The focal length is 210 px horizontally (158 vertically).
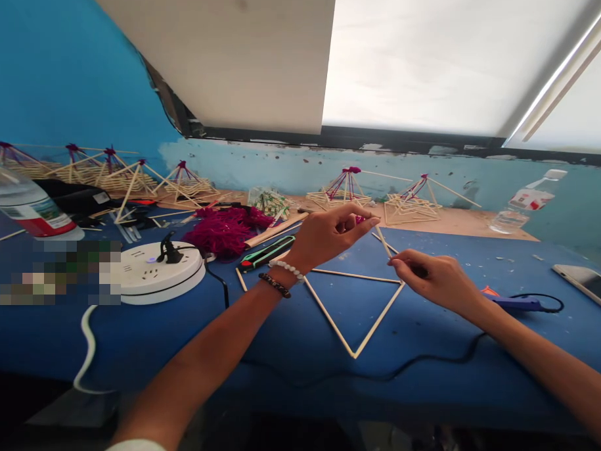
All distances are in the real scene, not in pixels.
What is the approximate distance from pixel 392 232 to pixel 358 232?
33.9cm

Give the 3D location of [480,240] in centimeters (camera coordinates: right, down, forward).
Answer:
(49.1, 5.4, 54.3)

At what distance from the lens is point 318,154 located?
70.5 centimetres

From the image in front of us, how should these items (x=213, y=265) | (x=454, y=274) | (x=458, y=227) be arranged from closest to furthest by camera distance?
(x=454, y=274)
(x=213, y=265)
(x=458, y=227)

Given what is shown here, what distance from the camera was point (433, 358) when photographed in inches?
10.10

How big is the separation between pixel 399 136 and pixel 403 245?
0.459m

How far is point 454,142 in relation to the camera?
643mm

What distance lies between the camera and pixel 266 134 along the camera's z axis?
0.682 metres

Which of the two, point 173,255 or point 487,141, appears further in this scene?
point 487,141

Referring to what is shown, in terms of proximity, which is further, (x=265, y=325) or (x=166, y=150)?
(x=166, y=150)

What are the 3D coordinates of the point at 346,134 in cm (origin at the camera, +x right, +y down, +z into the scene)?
(14.5, -37.2, 64.9)

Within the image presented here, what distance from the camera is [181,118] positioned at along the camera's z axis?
683 mm

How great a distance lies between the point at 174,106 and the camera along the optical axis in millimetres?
657

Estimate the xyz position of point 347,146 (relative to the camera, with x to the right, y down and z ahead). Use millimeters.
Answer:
(154, -339, 679)

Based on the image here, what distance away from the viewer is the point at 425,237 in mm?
527

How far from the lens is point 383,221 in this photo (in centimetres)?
61.6

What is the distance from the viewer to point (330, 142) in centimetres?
67.5

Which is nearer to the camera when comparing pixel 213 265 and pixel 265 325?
pixel 265 325

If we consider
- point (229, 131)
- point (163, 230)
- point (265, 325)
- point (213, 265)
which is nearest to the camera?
point (265, 325)

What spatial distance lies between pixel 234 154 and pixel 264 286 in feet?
2.187

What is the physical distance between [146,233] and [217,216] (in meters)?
0.217

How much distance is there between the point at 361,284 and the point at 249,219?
327 mm

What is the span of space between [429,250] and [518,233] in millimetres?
368
